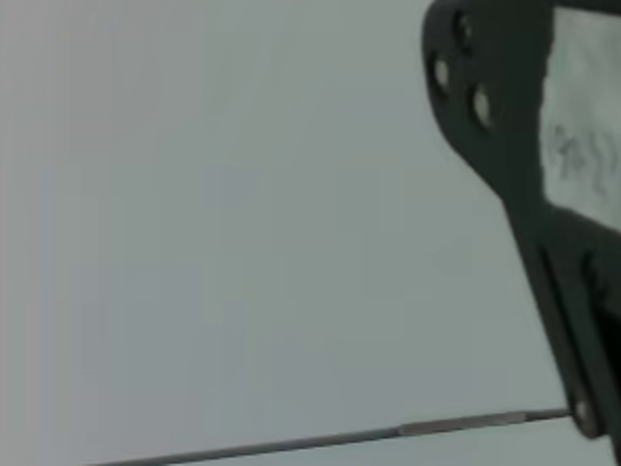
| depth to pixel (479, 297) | 48.2 centimeters. |
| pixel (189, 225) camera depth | 48.9 centimeters. |
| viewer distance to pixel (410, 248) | 48.8 centimeters. |
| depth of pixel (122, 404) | 46.9 centimeters. |
